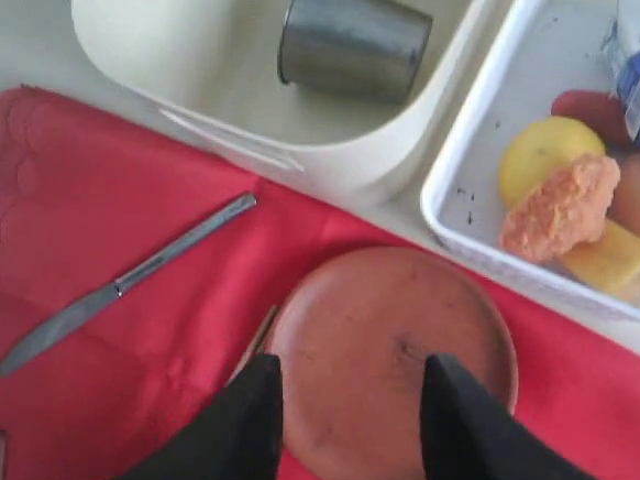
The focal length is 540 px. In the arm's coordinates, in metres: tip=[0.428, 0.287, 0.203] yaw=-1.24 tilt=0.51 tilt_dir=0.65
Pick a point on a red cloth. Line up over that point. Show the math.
Red cloth: at (99, 189)
Where the gripper would land: (404, 341)
Error right in the image ≈ -0.211 m
Error up in the image ≈ 0.096 m
Image right, in the arm's axes = (cos(yaw), sin(yaw)) = (cos(-1.24), sin(-1.24)) = (0.325, -0.946)
Image up, in the arm's axes = (-sin(yaw), cos(yaw)) = (0.946, 0.325)
Move = error right × image right + error up × image up = -0.211 × (0.325, -0.946) + 0.096 × (0.946, 0.325) = (0.022, 0.231) m
New position = tip + move = (0.428, 0.287) + (0.022, 0.231) = (0.450, 0.518) m
Distance to move = √(0.022² + 0.231²) = 0.232 m
Lined up to begin with (within 0.02 m)? 0.232 ≥ 0.02, so no
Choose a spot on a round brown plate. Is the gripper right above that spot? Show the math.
Round brown plate: at (355, 333)
Where the gripper would land: (404, 341)
Error right in the image ≈ -0.030 m
Error up in the image ≈ 0.004 m
Image right, in the arm's axes = (cos(yaw), sin(yaw)) = (cos(-1.24), sin(-1.24)) = (0.325, -0.946)
Image up, in the arm's axes = (-sin(yaw), cos(yaw)) = (0.946, 0.325)
Move = error right × image right + error up × image up = -0.030 × (0.325, -0.946) + 0.004 × (0.946, 0.325) = (-0.006, 0.030) m
New position = tip + move = (0.428, 0.287) + (-0.006, 0.030) = (0.422, 0.317) m
Distance to move = √((-0.006)² + 0.030²) = 0.031 m
Lined up (within 0.02 m)? 0.031 ≥ 0.02, so no
